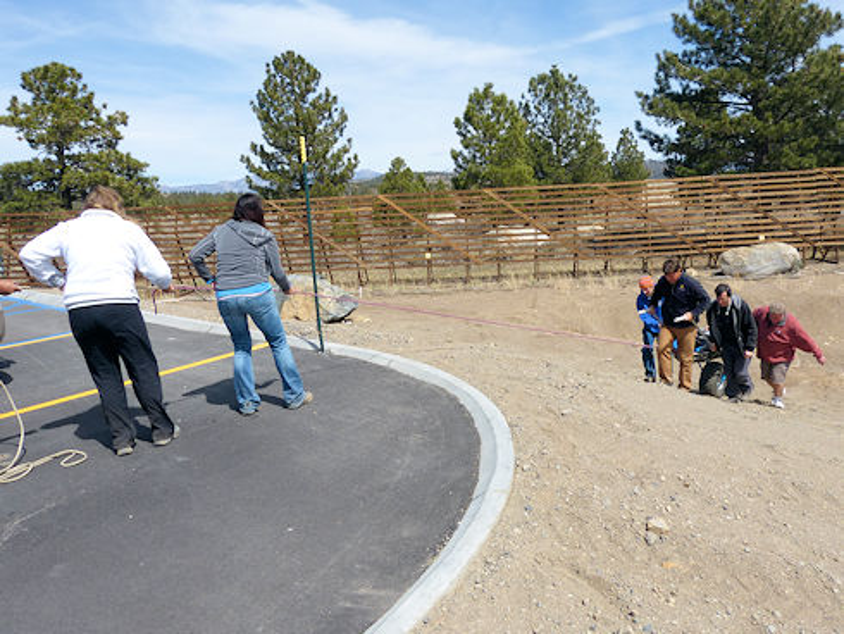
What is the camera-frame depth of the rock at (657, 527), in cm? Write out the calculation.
Edge pixels: (645, 526), (669, 526)
True size across the line of sight ≈ 13.9 cm
Size in pixels = 669 − 645 = 24 px
Focal length ≈ 530 px
Depth = focal length × true size / size in pixels = 530 × 13.9 / 24 = 307.0 cm
